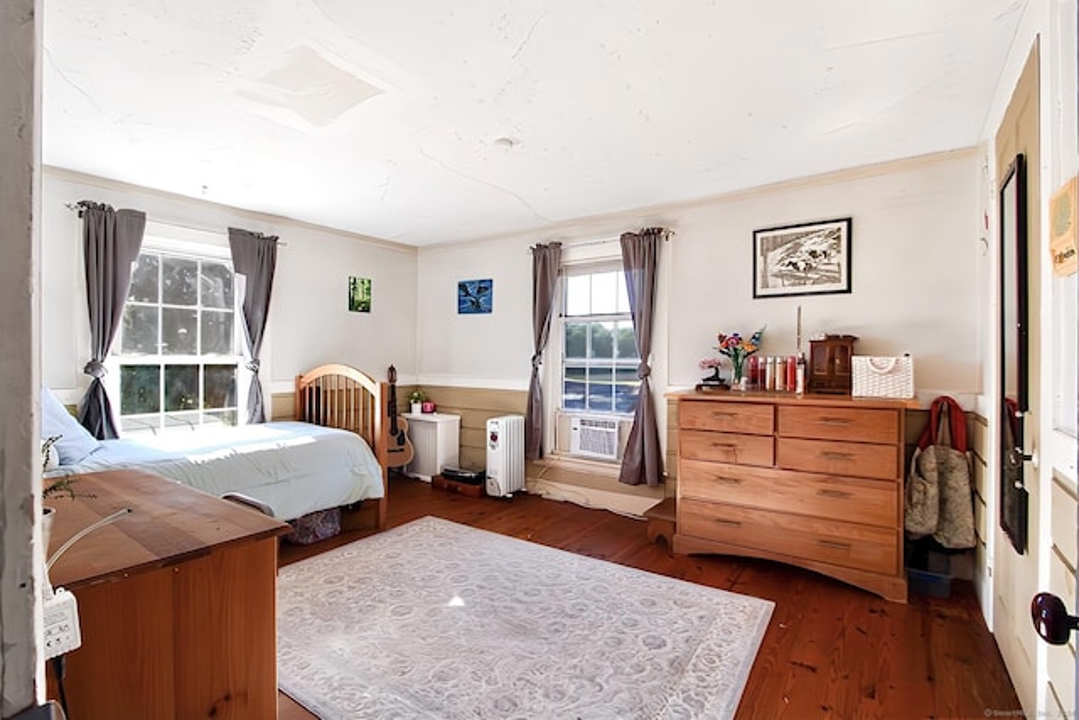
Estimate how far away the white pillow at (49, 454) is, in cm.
249.4
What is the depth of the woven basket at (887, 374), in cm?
267.8
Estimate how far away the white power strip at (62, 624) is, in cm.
81.9
